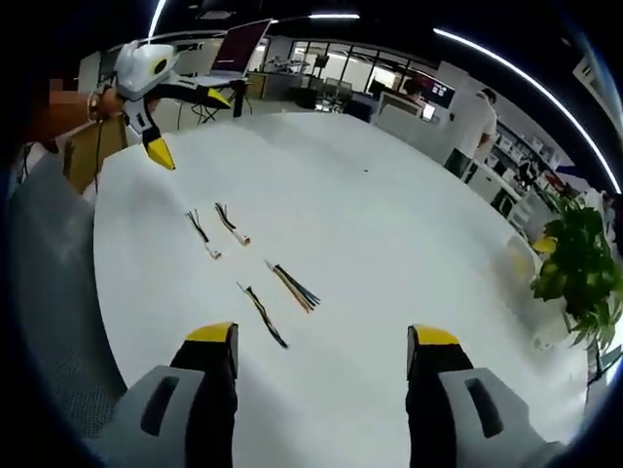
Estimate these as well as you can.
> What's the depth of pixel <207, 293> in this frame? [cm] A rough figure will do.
19 cm
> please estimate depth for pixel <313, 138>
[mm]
588 mm
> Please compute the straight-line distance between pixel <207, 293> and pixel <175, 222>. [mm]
130 mm
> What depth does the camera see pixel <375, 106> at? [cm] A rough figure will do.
382 cm
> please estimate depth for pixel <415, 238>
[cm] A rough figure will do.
35 cm
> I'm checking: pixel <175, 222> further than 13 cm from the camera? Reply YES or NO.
YES
